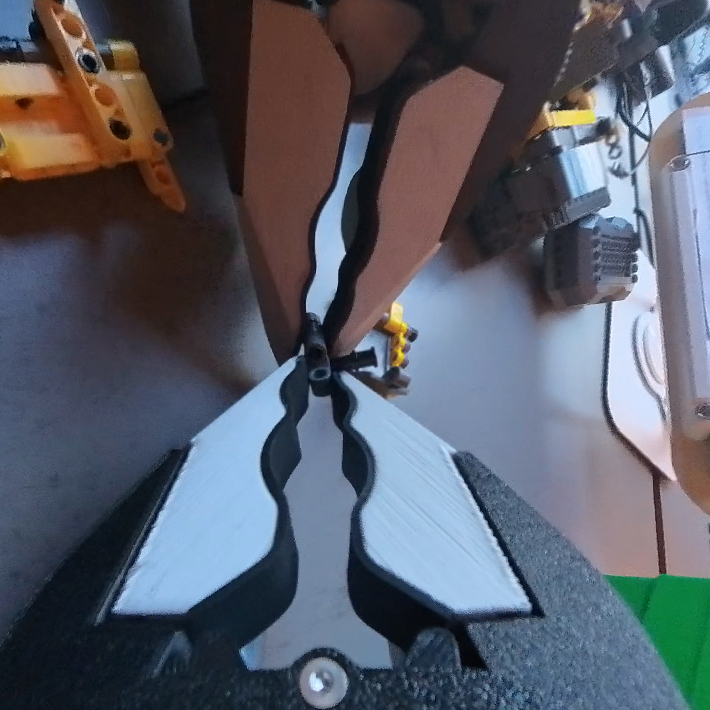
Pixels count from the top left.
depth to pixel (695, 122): 38 cm
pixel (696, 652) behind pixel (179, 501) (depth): 11 cm
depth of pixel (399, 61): 13 cm
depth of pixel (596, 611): 6 cm
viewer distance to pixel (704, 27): 394 cm
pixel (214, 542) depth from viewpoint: 7 cm
